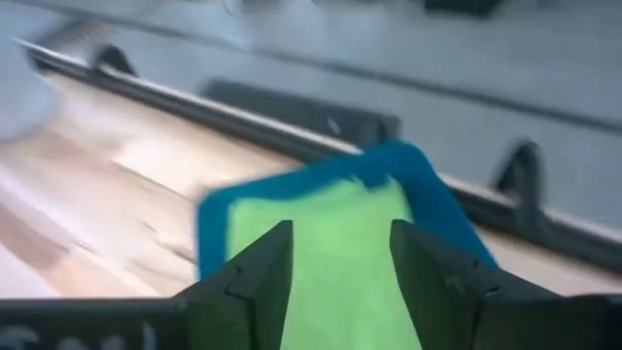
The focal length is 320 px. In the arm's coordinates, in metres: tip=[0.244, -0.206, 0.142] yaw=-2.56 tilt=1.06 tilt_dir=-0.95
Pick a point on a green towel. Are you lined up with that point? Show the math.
Green towel: pixel (340, 244)
Going straight down, the gripper lands at: (342, 333)
Error right in the picture ≈ 0.003 m
Error up in the picture ≈ 0.064 m
Picture right, in the arm's axes = (cos(yaw), sin(yaw)) = (cos(-2.56), sin(-2.56)) = (-0.836, -0.549)
Picture up, in the arm's axes = (-sin(yaw), cos(yaw)) = (0.549, -0.836)
Move = error right × picture right + error up × picture up = 0.003 × (-0.836, -0.549) + 0.064 × (0.549, -0.836) = (0.033, -0.055) m
Goal = tip + move = (0.244, -0.206) + (0.033, -0.055) = (0.277, -0.261) m
Length of the move = √(0.033² + (-0.055)²) = 0.064 m
Lined up (within 0.02 m)? 0.064 ≥ 0.02, so no
